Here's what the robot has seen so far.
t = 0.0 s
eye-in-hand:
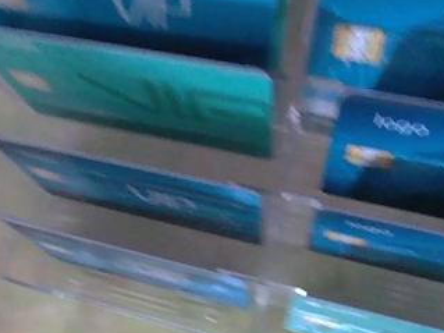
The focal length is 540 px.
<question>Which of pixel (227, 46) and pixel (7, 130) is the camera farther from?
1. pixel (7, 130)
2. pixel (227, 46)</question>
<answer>1</answer>
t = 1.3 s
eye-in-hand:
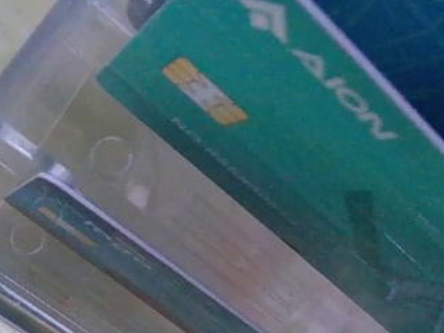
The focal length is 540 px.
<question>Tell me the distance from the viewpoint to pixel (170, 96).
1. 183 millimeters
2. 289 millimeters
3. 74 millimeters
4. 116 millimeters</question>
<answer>3</answer>
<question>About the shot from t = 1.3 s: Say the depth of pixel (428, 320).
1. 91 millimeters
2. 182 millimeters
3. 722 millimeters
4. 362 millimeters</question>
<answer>1</answer>
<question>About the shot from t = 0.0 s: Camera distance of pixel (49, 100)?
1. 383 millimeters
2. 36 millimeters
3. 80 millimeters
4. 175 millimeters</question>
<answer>4</answer>
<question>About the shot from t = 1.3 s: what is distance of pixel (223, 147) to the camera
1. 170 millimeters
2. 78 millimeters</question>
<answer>2</answer>
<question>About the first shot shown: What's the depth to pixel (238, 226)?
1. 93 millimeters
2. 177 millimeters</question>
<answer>2</answer>
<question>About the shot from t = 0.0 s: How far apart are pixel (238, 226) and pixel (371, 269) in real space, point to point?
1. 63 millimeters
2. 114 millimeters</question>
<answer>1</answer>
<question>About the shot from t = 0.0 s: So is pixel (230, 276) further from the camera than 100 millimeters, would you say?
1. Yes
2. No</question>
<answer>1</answer>
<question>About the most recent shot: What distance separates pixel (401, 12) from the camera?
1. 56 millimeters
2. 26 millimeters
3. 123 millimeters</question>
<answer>1</answer>
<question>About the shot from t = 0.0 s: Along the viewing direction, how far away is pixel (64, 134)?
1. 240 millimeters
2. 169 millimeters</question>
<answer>1</answer>
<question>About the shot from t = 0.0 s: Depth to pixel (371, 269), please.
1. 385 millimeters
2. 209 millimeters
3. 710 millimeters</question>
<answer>2</answer>
